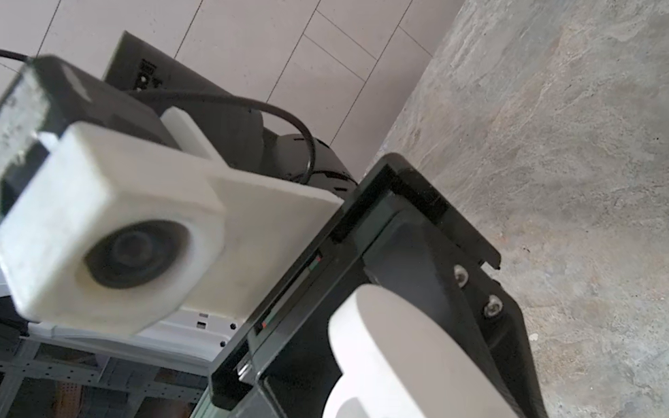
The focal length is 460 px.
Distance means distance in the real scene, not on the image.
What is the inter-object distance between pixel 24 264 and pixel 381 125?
0.746m

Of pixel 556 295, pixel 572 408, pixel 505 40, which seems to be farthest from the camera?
pixel 505 40

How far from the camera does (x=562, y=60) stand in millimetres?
492

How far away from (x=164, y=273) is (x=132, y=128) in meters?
0.030

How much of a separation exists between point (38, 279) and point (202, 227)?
28 mm

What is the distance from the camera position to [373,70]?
2.535ft

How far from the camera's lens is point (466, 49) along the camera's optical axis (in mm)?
651

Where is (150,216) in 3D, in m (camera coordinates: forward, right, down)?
(0.091, -0.033, 0.002)

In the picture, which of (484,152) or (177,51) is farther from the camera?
(177,51)

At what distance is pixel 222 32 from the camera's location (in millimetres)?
692

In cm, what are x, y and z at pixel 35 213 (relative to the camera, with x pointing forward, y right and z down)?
(9.2, -5.3, 0.1)

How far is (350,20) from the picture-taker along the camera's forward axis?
734 millimetres

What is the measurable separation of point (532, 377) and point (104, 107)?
12.8 centimetres

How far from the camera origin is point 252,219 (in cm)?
13.4

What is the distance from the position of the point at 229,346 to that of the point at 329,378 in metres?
0.039

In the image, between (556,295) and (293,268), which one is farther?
(556,295)

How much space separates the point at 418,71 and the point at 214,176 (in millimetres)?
734

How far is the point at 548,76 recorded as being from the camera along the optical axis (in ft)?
1.640

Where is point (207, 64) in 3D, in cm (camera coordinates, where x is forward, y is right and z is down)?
(70.3, -17.4, -18.8)

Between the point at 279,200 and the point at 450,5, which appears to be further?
the point at 450,5

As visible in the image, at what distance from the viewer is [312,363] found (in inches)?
5.58

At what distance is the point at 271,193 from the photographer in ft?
0.435

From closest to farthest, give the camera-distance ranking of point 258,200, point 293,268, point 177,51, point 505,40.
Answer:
point 258,200
point 293,268
point 505,40
point 177,51
